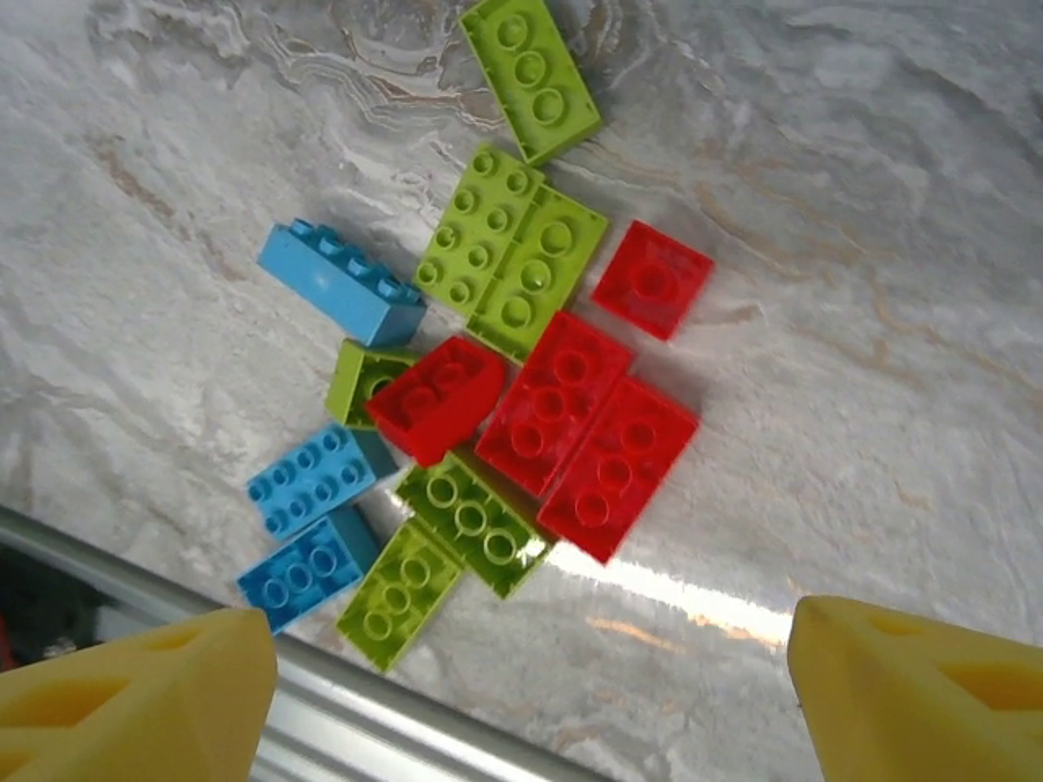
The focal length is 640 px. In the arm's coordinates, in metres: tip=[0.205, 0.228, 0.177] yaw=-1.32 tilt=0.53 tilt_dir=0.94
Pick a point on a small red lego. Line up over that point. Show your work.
Small red lego: pixel (654, 277)
Spot straight below the gripper: (666, 474)
Offset right in the picture ≈ -0.004 m
Offset up in the picture ≈ 0.069 m
Picture right, in the arm's axes = (cos(yaw), sin(yaw)) = (cos(-1.32), sin(-1.32)) = (0.248, -0.969)
Picture up, in the arm's axes = (-sin(yaw), cos(yaw)) = (0.969, 0.248)
Move = offset right * picture right + offset up * picture up = -0.004 * (0.248, -0.969) + 0.069 * (0.969, 0.248) = (0.066, 0.021) m
Goal = tip + move = (0.205, 0.228) + (0.066, 0.021) = (0.271, 0.249) m
Distance to move = sqrt(0.066^2 + 0.021^2) = 0.069 m
Lined up already (within 0.02 m)? 0.069 >= 0.02, so no
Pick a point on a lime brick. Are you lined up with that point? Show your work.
Lime brick: pixel (483, 517)
Spot straight below the gripper: (666, 474)
Offset right in the picture ≈ -0.076 m
Offset up in the picture ≈ -0.023 m
Picture right, in the arm's axes = (cos(yaw), sin(yaw)) = (cos(-1.32), sin(-1.32)) = (0.248, -0.969)
Picture up, in the arm's axes = (-sin(yaw), cos(yaw)) = (0.969, 0.248)
Move = offset right * picture right + offset up * picture up = -0.076 * (0.248, -0.969) + (-0.023) * (0.969, 0.248) = (-0.041, 0.068) m
Goal = tip + move = (0.205, 0.228) + (-0.041, 0.068) = (0.164, 0.296) m
Distance to move = sqrt((-0.041)^2 + 0.068^2) = 0.079 m
Lined up (within 0.02 m)? 0.079 >= 0.02, so no
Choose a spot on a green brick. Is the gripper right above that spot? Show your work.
Green brick: pixel (533, 77)
Spot straight below the gripper: (666, 474)
Offset right in the picture ≈ -0.050 m
Offset up in the picture ≈ 0.149 m
Picture right, in the arm's axes = (cos(yaw), sin(yaw)) = (cos(-1.32), sin(-1.32)) = (0.248, -0.969)
Picture up, in the arm's axes = (-sin(yaw), cos(yaw)) = (0.969, 0.248)
Move = offset right * picture right + offset up * picture up = -0.050 * (0.248, -0.969) + 0.149 * (0.969, 0.248) = (0.132, 0.085) m
Goal = tip + move = (0.205, 0.228) + (0.132, 0.085) = (0.337, 0.313) m
Distance to move = sqrt(0.132^2 + 0.085^2) = 0.157 m
Lined up (within 0.02 m)? 0.157 >= 0.02, so no
